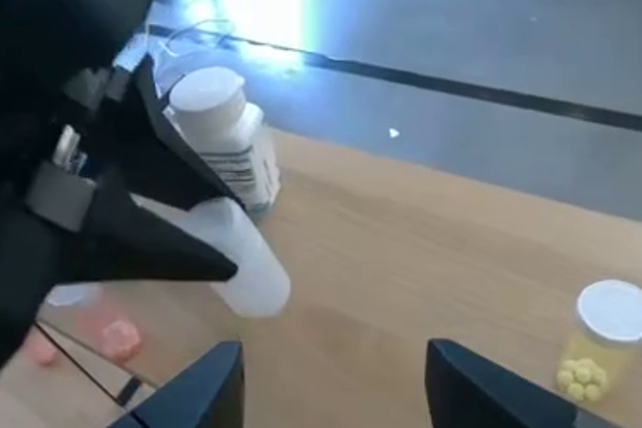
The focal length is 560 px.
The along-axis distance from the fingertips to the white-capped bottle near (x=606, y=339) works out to 3.2 in.
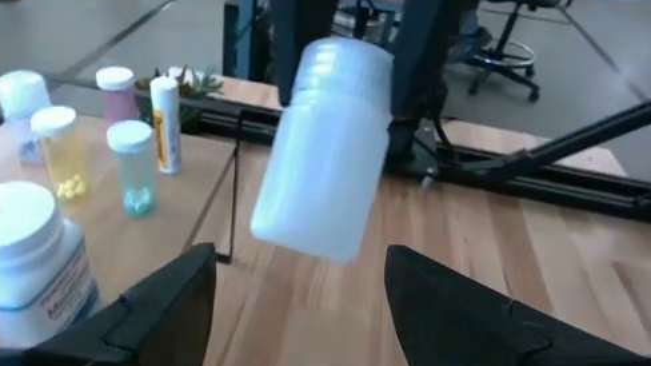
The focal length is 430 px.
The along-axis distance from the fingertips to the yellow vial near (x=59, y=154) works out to 7.0 in.
